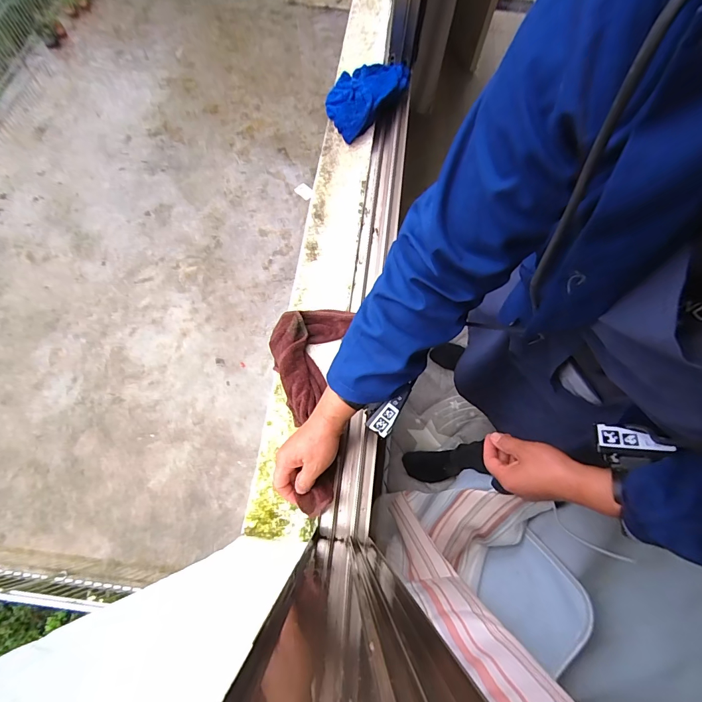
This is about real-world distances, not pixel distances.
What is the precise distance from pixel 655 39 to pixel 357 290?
0.520m

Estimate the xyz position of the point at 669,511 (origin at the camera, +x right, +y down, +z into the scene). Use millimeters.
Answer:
(269, 135, 312)

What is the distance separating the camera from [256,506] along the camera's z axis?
1.676 feet

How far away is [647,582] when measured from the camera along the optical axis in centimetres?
69.9

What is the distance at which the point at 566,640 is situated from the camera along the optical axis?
1.994 feet

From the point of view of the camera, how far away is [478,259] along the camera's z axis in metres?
0.298

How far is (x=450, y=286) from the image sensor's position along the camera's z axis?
0.346m

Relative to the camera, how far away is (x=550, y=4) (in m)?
0.177

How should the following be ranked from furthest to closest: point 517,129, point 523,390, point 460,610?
point 523,390
point 460,610
point 517,129

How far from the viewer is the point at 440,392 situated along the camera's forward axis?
3.697ft

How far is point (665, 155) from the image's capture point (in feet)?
0.490

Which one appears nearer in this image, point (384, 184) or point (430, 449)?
point (384, 184)

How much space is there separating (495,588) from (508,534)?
0.108 m

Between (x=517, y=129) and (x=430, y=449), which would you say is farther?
(x=430, y=449)

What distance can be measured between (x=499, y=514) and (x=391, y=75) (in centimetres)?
90.4

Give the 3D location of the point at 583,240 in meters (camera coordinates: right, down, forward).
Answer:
(0.126, -0.060, 0.199)

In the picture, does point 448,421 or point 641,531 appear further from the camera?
point 448,421

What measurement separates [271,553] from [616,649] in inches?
25.86

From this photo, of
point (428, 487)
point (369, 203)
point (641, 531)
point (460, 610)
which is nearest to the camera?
point (641, 531)

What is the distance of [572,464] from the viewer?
1.254ft

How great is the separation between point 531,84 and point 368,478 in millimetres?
469

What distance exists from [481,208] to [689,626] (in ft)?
2.856

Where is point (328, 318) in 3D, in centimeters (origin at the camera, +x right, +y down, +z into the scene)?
(-3.7, -5.4, 60.3)
